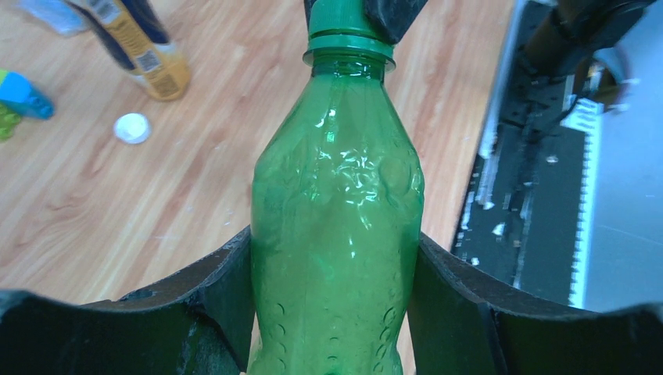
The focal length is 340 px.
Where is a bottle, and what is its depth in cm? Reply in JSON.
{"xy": [337, 199], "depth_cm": 9.6}
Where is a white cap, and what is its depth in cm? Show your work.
Location: (132, 129)
Edges: (114, 128), (150, 128)
Span in the image = 150 - 114 = 36 px
Physical span ~ 3.6 cm
Distance from the camera = focal length * physical span / span in the image = 340 * 3.6 / 36 = 34.0 cm
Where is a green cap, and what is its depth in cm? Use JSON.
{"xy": [342, 29], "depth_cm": 10.2}
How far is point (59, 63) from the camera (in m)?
0.37
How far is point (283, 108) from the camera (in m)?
0.37
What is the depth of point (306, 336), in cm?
10.1
